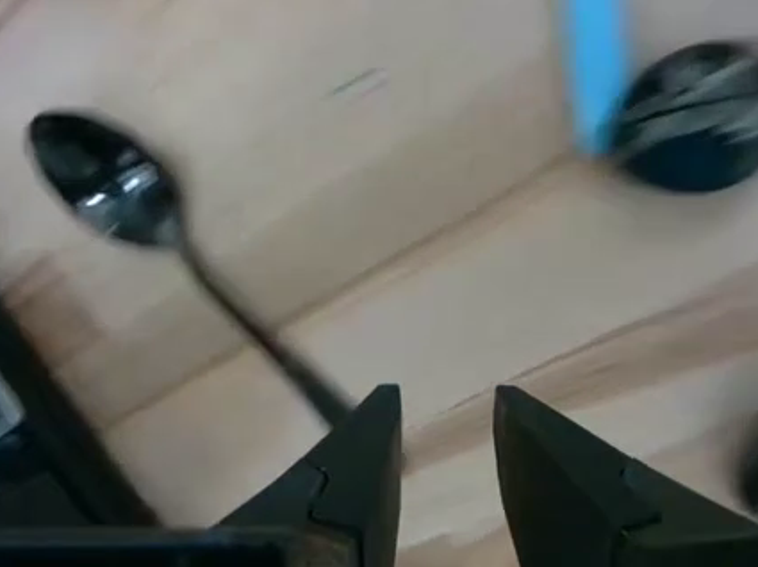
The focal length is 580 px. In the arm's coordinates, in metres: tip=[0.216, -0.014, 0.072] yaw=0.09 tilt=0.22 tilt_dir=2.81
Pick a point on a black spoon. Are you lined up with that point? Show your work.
Black spoon: at (714, 107)
Where the gripper would land: (479, 301)
Gap right in the picture: about 0.057 m
Gap up in the picture: about 0.057 m
Picture right, in the arm's axes = (cos(yaw), sin(yaw)) = (cos(0.09), sin(0.09)) = (0.996, 0.090)
Picture up, in the arm's axes = (-sin(yaw), cos(yaw)) = (-0.090, 0.996)
Move = gap right * picture right + gap up * picture up = 0.057 * (0.996, 0.090) + 0.057 * (-0.090, 0.996) = (0.052, 0.062) m
New position = tip + move = (0.216, -0.014) + (0.052, 0.062) = (0.268, 0.048) m
Length of the move = sqrt(0.052^2 + 0.062^2) = 0.081 m
Lined up (within 0.02 m)? 0.081 >= 0.02, so no
